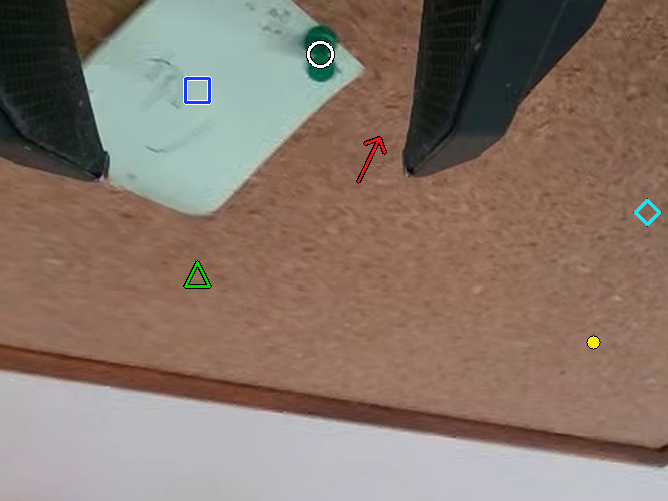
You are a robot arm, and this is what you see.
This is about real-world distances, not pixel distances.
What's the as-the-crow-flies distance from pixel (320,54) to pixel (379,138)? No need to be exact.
Looks like 0.03m.
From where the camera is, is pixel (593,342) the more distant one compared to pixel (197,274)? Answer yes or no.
Yes
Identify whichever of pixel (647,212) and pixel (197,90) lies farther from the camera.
Pixel (647,212) is the farther one.
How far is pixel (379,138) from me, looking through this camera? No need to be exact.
Somewhere near 0.16m.
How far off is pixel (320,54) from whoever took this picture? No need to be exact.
That's 0.14m.
